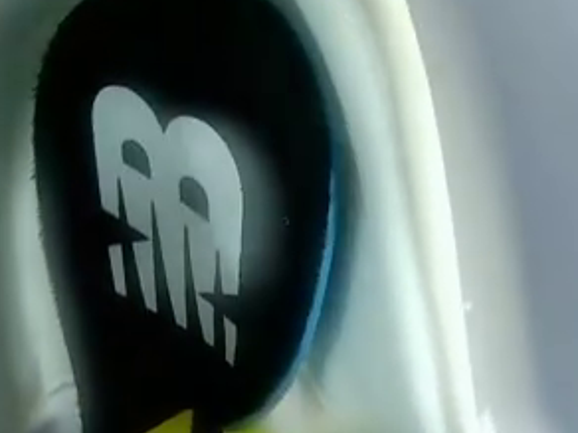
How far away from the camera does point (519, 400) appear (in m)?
0.162

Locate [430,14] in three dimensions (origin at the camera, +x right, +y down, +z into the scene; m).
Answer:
(0.054, -0.073, 0.133)

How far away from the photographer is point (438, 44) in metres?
0.135

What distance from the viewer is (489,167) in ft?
0.472

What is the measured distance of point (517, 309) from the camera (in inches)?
6.08

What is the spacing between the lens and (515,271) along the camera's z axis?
15.2 centimetres

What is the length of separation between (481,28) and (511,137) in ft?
0.141

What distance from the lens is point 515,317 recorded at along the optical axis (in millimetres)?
155

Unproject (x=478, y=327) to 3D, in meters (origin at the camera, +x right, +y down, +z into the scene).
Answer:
(0.076, 0.041, 0.150)

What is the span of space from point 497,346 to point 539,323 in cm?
2.6

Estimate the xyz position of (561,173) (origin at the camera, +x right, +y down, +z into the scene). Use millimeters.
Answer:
(120, -21, 154)

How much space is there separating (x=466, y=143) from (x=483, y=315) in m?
0.066

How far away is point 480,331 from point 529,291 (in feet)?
0.099

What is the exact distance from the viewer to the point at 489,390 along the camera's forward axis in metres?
0.156

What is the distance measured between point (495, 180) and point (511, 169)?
10mm

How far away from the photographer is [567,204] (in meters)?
0.156

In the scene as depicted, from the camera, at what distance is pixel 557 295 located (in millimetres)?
160

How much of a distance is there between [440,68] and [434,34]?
1.3cm
